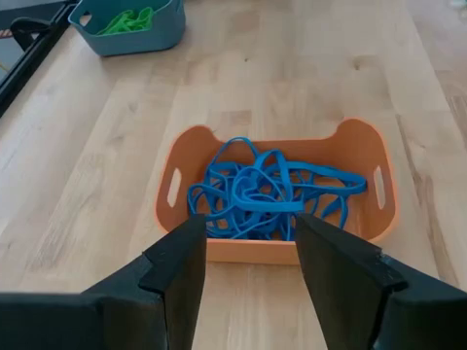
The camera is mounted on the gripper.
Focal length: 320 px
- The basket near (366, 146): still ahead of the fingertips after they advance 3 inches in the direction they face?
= Yep.
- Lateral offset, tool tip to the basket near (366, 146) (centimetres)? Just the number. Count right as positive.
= 9.3
